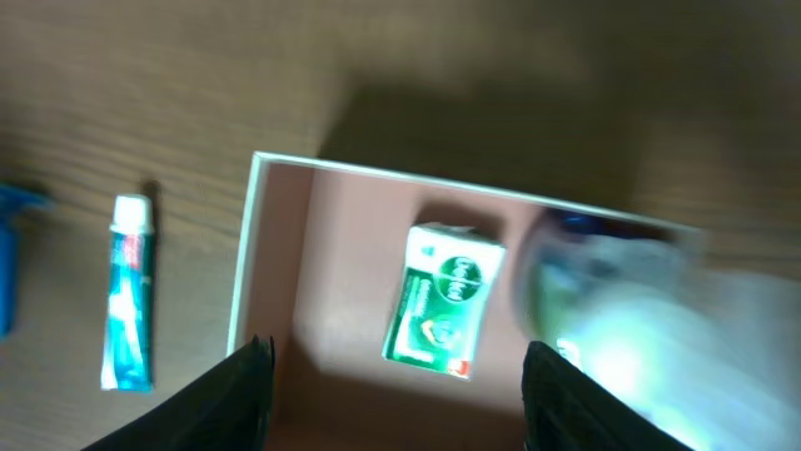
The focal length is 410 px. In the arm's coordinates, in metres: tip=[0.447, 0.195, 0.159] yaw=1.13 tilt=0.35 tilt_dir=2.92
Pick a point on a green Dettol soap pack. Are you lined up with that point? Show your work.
Green Dettol soap pack: pixel (454, 258)
Going straight down, the gripper lands at: (417, 262)
Error right in the picture ≈ 0.022 m
Error up in the picture ≈ 0.003 m
Picture right, in the arm's axes = (cos(yaw), sin(yaw)) = (cos(1.13), sin(1.13)) = (0.427, 0.904)
Picture up, in the arm's axes = (-sin(yaw), cos(yaw)) = (-0.904, 0.427)
Move = error right × picture right + error up × picture up = 0.022 × (0.427, 0.904) + 0.003 × (-0.904, 0.427) = (0.007, 0.021) m
Target = tip + move = (0.447, 0.195) + (0.007, 0.021) = (0.454, 0.216) m
Length of the move = √(0.007² + 0.021²) = 0.022 m
Lined up (within 0.02 m)? 0.022 ≥ 0.02, so no
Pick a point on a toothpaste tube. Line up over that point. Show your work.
Toothpaste tube: pixel (127, 375)
Going straight down, the gripper lands at: (417, 262)
Error right in the picture ≈ -0.208 m
Error up in the picture ≈ -0.091 m
Picture right, in the arm's axes = (cos(yaw), sin(yaw)) = (cos(1.13), sin(1.13)) = (0.427, 0.904)
Picture up, in the arm's axes = (-sin(yaw), cos(yaw)) = (-0.904, 0.427)
Move = error right × picture right + error up × picture up = -0.208 × (0.427, 0.904) + (-0.091) × (-0.904, 0.427) = (-0.007, -0.227) m
Target = tip + move = (0.447, 0.195) + (-0.007, -0.227) = (0.440, -0.032) m
Length of the move = √((-0.007)² + (-0.227)²) = 0.227 m
Lined up before the move (within 0.02 m)? 0.227 ≥ 0.02, so no
